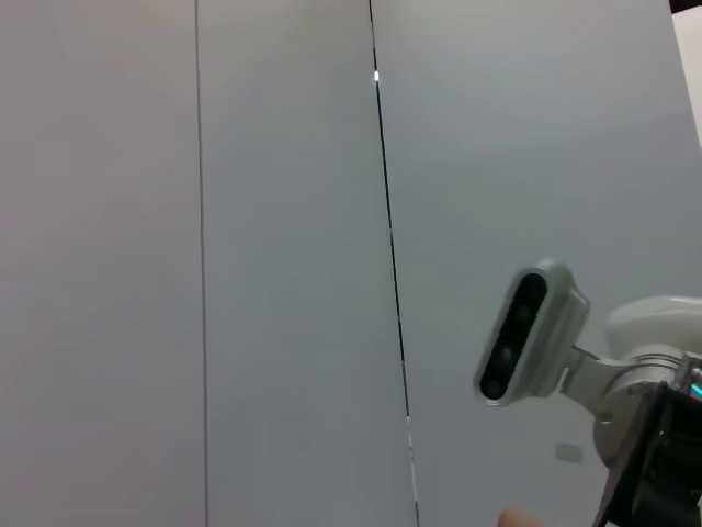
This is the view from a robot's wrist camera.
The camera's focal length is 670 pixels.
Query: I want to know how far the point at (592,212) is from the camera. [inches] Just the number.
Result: 33.2
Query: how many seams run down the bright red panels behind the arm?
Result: The panels are pale grey, not red.
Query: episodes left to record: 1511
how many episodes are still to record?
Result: 1511 episodes
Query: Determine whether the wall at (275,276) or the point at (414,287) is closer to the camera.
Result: wall at (275,276)
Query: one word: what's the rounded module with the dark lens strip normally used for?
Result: Imaging
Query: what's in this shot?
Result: A white robot arm with a camera-like module on it sits at the right, in front of large pale grey panels with thin seams between them.
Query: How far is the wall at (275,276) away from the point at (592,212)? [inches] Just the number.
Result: 16.4
